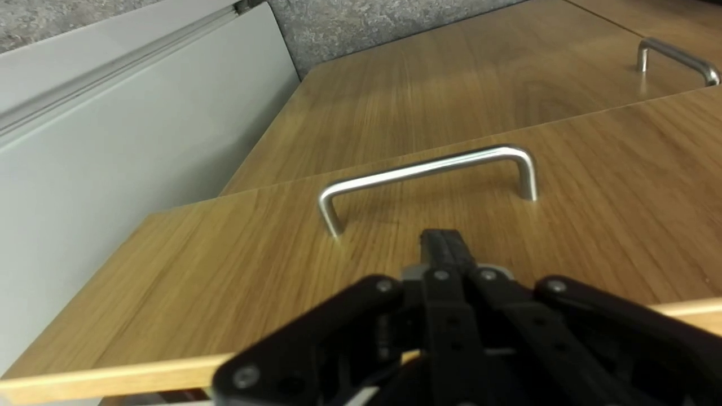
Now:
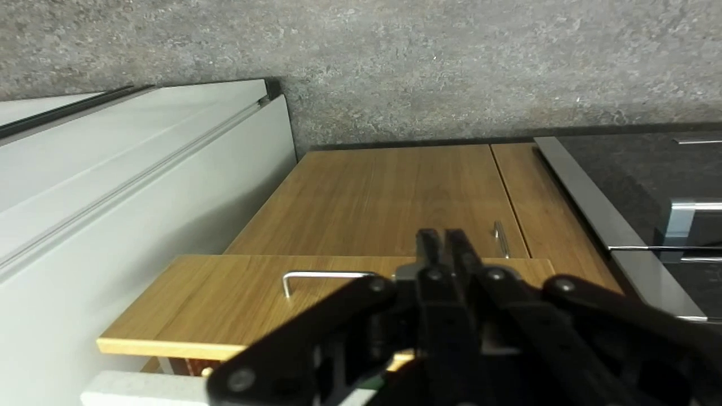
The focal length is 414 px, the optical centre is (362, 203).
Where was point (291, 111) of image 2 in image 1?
[282, 23]
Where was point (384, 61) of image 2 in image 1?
out of view
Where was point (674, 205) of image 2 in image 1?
out of view
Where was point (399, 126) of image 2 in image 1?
[422, 8]
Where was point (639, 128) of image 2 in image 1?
out of view
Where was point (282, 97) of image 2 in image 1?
[265, 5]
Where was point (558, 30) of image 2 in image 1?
out of view
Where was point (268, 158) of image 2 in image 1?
[265, 82]
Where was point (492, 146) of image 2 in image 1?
out of view
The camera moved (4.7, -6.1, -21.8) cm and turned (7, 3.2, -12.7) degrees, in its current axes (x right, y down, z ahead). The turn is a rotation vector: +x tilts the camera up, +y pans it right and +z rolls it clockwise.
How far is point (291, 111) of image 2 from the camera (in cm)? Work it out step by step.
In image 1: (282, 23)
Lens distortion: small
Without the rotation = (282, 23) rotated by (-7, -3.2, 12.7) degrees = (297, 64)
Shift in y = 64 − 111 = -47 px
Pixels from centre = 64 − 203 = -139 px
Depth = (focal length × move down − pixels from centre × move ahead) ÷ shift = (414 × (-6.1) − (-139) × (-21.8)) ÷ (-47) = (-2525.4 − 3030.2) ÷ (-47) = -5555.6 ÷ (-47) = 118.2 cm
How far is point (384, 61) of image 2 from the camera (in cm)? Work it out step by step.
In image 1: out of view, so can't triangulate
Depth by eye ≈ 105.9 cm
